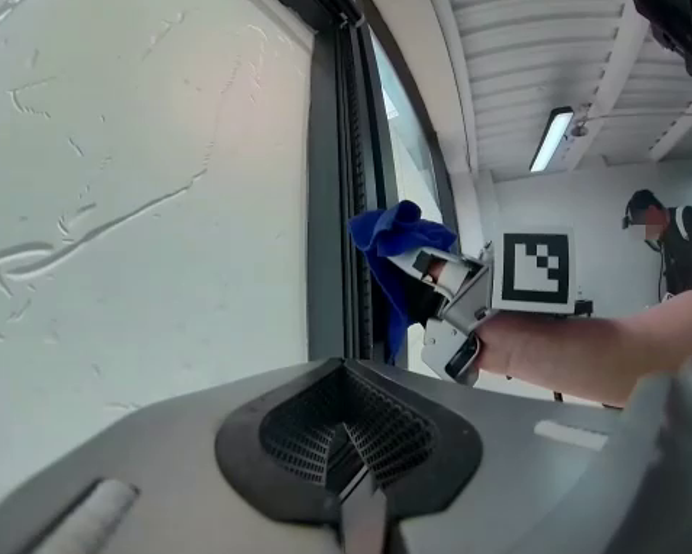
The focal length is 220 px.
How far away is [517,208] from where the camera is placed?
269.5 cm

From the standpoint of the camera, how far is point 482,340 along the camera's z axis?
0.176 m

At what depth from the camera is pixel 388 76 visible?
1.030m

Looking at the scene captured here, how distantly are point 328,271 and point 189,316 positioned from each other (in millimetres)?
163

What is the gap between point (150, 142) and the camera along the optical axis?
119mm

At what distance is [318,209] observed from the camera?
0.282 meters

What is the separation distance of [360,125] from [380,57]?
1.309 m

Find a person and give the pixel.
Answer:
(666, 240)

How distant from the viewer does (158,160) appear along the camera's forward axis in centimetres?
12.8

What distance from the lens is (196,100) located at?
0.482ft

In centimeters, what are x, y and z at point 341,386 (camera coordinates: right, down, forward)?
(-0.2, 5.5, 10.4)

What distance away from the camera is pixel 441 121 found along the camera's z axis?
1.621 m

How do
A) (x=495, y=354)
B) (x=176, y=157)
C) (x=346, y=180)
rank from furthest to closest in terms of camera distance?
(x=346, y=180) > (x=495, y=354) > (x=176, y=157)

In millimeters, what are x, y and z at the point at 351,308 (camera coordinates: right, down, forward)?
(7, 37, 260)

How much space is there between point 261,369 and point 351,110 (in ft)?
1.188

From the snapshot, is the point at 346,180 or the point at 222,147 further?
the point at 346,180

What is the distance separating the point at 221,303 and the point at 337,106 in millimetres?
319

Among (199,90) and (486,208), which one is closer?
(199,90)
